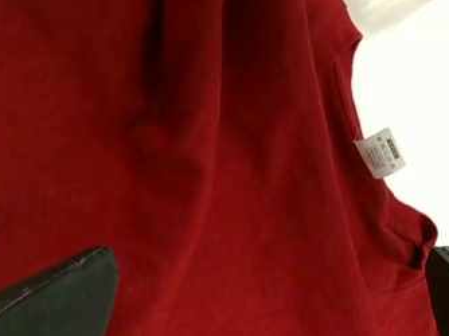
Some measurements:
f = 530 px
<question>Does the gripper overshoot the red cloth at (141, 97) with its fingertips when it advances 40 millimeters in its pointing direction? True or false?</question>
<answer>False</answer>
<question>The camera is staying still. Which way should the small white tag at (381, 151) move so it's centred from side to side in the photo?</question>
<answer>Left</answer>
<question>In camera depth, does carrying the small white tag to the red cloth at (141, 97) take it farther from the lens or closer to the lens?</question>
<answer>Closer</answer>
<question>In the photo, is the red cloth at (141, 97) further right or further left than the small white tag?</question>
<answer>Left</answer>
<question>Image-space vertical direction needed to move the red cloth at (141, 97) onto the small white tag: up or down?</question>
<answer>Down</answer>
